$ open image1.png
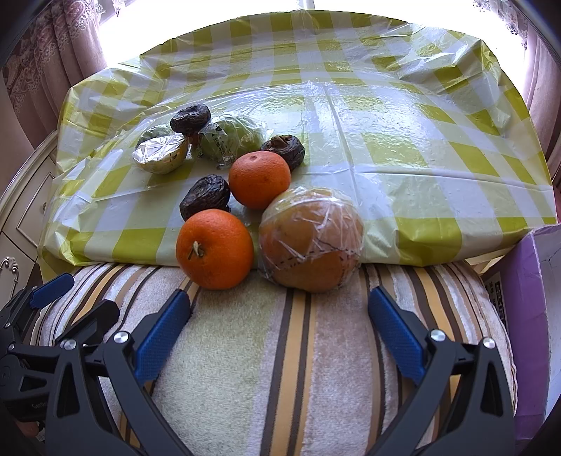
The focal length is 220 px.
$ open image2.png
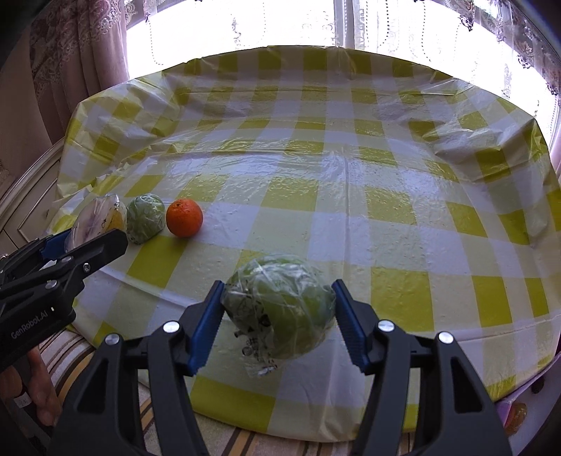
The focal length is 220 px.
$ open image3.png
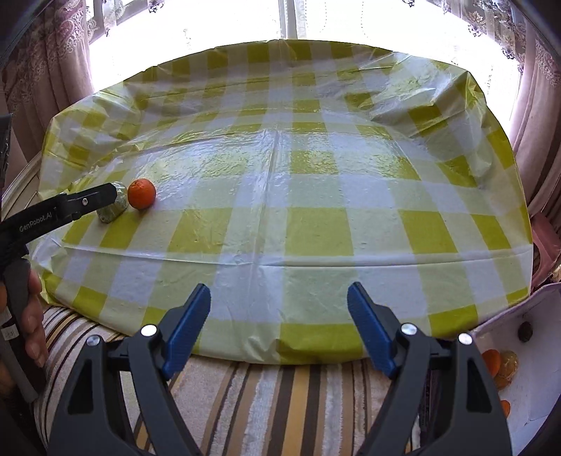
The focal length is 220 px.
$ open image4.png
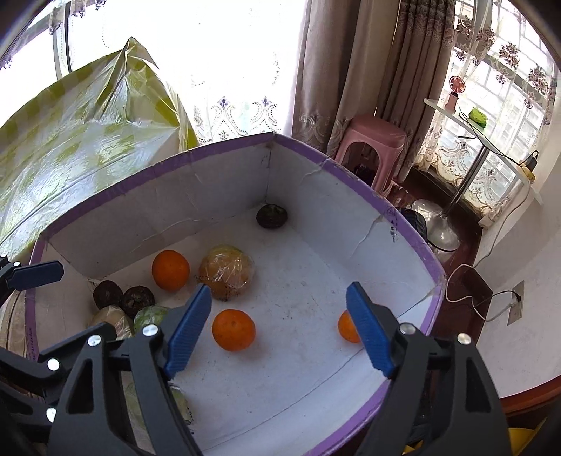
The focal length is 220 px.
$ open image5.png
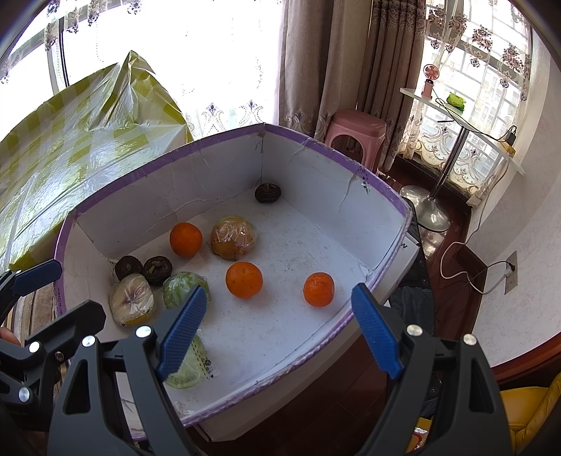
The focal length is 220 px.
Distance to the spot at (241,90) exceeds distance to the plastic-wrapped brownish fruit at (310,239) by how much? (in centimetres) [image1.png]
21.9 centimetres

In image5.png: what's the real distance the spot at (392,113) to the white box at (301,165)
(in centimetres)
120.8 centimetres

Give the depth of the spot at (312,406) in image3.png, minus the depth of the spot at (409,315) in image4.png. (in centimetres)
-5.3 centimetres

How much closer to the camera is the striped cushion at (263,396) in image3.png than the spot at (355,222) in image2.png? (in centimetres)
9.3 centimetres

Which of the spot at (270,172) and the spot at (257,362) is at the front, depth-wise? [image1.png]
The spot at (257,362)

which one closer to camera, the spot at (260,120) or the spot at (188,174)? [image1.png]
The spot at (188,174)

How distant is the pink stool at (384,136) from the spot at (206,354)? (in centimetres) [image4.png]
102.8 centimetres

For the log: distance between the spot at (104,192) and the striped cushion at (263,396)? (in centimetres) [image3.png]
19.6 centimetres

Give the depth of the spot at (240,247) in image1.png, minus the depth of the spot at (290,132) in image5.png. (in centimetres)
-16.4 centimetres

